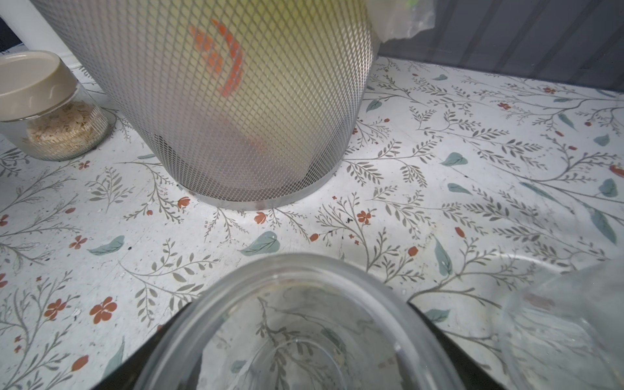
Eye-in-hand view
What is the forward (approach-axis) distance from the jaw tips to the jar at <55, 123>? roughly 0.156 m
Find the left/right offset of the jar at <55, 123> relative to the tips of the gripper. left by 0.246 m
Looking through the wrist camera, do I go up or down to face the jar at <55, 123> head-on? up
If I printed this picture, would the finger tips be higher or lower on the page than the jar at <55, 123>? lower
